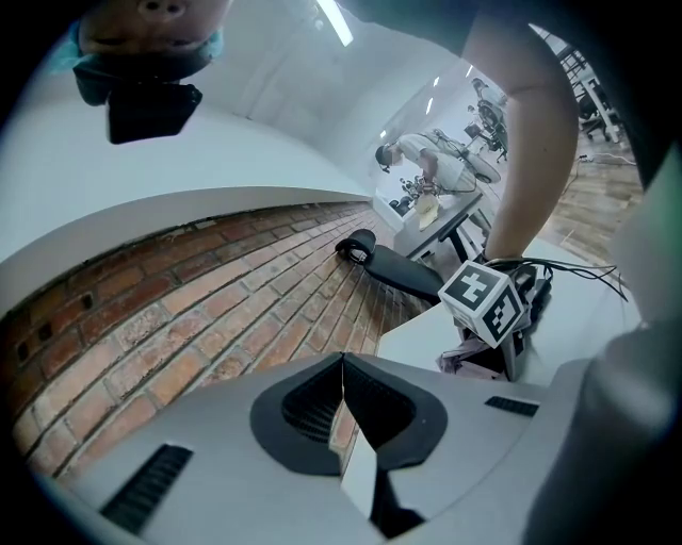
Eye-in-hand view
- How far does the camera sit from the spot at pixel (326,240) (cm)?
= 81.9
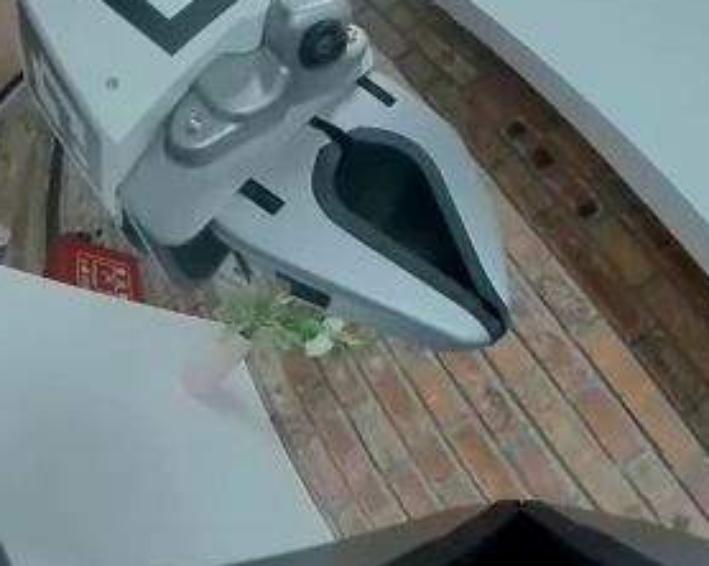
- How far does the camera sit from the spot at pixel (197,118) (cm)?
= 12.4
